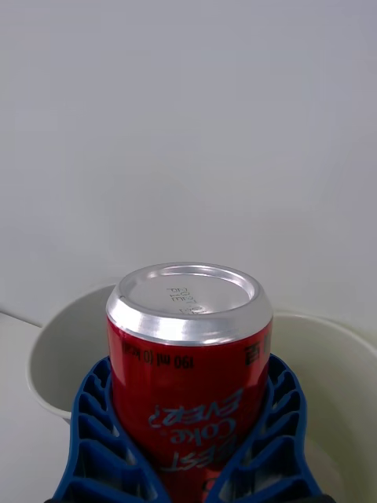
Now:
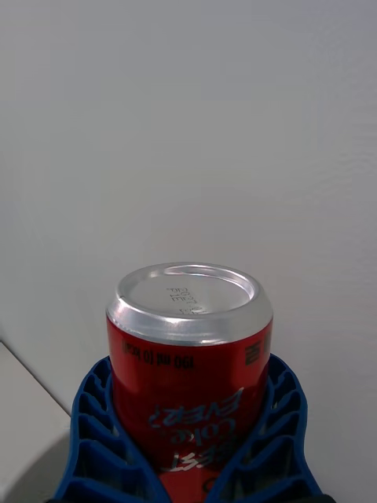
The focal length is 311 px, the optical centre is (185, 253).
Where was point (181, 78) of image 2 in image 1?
[63, 94]
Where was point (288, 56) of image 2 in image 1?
[109, 80]
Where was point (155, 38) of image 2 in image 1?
[41, 73]
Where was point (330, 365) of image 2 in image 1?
[182, 229]
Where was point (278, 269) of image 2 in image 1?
[144, 188]
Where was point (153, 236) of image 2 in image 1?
[80, 190]
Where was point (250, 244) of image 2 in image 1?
[127, 178]
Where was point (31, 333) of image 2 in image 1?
[22, 292]
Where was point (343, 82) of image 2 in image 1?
[135, 91]
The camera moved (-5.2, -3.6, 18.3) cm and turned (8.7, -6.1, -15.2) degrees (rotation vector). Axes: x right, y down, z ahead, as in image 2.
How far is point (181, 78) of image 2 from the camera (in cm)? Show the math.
Same point in image 1: (63, 94)
Lens distortion: small
Corrected for the turn = (63, 94) rotated by (-8.7, 6.1, 15.2) degrees = (141, 133)
Disparity in y = 133 − 78 = 55 px
Pixels from centre = 133 − 253 = -120 px
Depth = (focal length × move down − pixels from centre × move ahead) / disparity = (311 × (-3.6) − (-120) × 18.3) / 55 = (-1119.6 − (-2196)) / 55 = 1076.4 / 55 = 19.6 cm
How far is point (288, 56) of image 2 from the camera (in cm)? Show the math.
Same point in image 1: (109, 80)
Lens distortion: too large to triangulate
Estimated depth ≈ 15.4 cm
